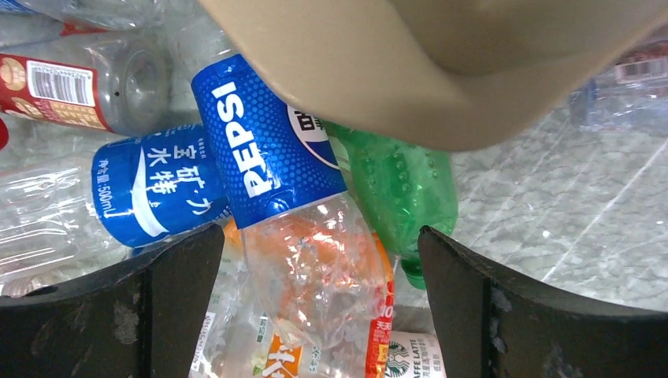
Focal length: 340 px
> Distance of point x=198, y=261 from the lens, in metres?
About 0.122 metres.
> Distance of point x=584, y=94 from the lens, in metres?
About 0.245 metres.
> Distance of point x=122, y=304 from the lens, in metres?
About 0.079 metres.
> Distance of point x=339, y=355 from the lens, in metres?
About 0.209 metres.
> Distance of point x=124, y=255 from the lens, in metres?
About 0.200 metres.
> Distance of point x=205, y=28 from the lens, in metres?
About 0.215 metres.
